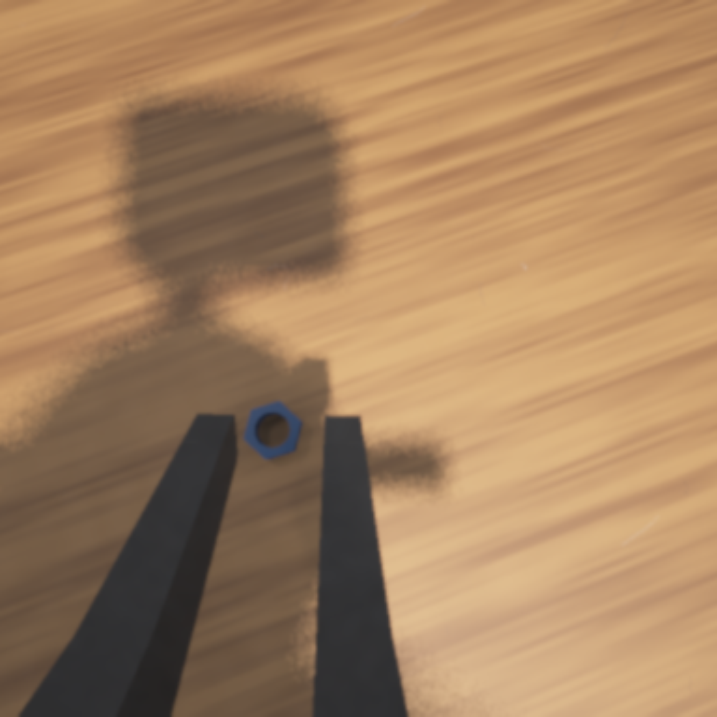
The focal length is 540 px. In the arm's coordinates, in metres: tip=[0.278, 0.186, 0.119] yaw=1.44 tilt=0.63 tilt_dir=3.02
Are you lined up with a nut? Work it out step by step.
Nut: pixel (258, 421)
Going straight down, the gripper lands at: (292, 441)
Offset right in the picture ≈ -0.009 m
Offset up in the picture ≈ 0.005 m
Picture right, in the arm's axes = (cos(yaw), sin(yaw)) = (cos(1.44), sin(1.44)) = (0.130, 0.991)
Picture up, in the arm's axes = (-sin(yaw), cos(yaw)) = (-0.991, 0.130)
Move = offset right × picture right + offset up × picture up = -0.009 × (0.130, 0.991) + 0.005 × (-0.991, 0.130) = (-0.006, -0.008) m
Target = tip + move = (0.278, 0.186) + (-0.006, -0.008) = (0.272, 0.178) m
Length of the move = √((-0.006)² + (-0.008)²) = 0.010 m
Lined up (within 0.02 m)? 0.010 < 0.02, so yes
